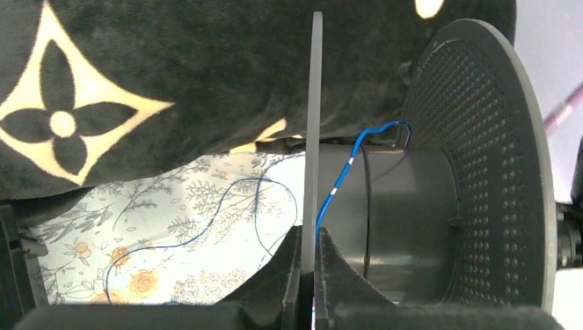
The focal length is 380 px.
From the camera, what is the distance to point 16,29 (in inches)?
11.18

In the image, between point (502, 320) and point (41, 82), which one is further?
point (41, 82)

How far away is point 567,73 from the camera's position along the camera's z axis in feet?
2.166

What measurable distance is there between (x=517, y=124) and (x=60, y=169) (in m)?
0.361

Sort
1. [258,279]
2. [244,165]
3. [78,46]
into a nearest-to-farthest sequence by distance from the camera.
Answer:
[258,279], [78,46], [244,165]

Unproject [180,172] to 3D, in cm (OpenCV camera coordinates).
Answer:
(-13.1, 1.0, 45.8)

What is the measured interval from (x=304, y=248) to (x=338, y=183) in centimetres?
5.4

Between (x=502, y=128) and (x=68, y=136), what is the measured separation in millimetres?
324

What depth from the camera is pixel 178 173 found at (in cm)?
45.7

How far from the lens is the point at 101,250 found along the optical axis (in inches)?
16.12

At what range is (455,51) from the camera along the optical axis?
0.166 meters

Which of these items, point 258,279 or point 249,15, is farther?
point 249,15

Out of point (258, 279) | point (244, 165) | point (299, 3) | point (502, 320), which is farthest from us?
point (244, 165)

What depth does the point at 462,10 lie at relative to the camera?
395 millimetres

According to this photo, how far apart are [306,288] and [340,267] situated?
0.048 ft

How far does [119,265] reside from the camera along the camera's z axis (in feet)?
1.345

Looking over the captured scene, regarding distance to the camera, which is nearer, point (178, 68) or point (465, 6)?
point (178, 68)

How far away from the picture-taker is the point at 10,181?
0.346 meters

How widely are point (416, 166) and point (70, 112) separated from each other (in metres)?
0.274

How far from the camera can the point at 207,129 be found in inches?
14.35

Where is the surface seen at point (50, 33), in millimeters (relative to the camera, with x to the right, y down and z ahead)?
(-171, -93, 284)

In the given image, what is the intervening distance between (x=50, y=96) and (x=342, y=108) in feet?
0.873

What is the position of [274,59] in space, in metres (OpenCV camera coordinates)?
(-0.014, -0.092, 0.337)
